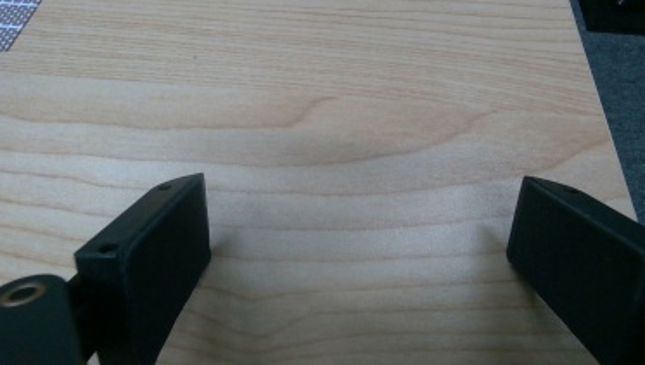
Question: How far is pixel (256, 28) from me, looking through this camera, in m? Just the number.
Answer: 0.139

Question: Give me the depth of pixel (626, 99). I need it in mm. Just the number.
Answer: 957

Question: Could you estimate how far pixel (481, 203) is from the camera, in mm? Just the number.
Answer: 107

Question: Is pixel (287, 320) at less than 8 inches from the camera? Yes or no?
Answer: Yes

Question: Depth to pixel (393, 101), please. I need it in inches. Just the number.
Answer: 4.9

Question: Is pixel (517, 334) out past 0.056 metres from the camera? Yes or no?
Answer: Yes

